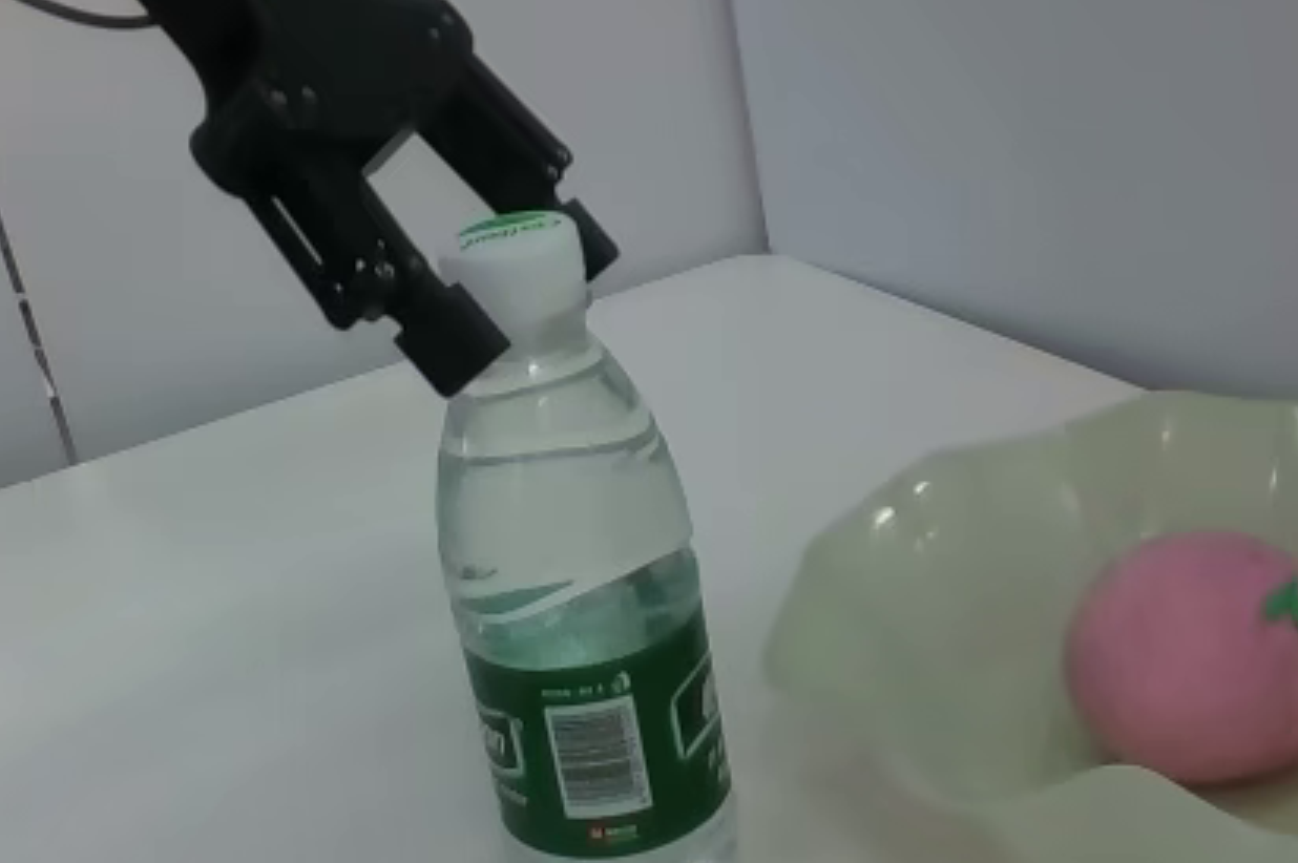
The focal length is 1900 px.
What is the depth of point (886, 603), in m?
0.528
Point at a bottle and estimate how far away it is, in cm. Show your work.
Position in the image: (590, 675)
Opposite edges: (448, 604), (694, 551)
Apparent size = sqrt((694 - 448)^2 + (604 - 551)^2) = 252 px
Actual size ≈ 5.9 cm
Distance from the camera = focal length * actual size / apparent size = 1900 * 5.9 / 252 = 44.5 cm
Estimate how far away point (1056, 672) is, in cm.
52.8
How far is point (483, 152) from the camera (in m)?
0.447
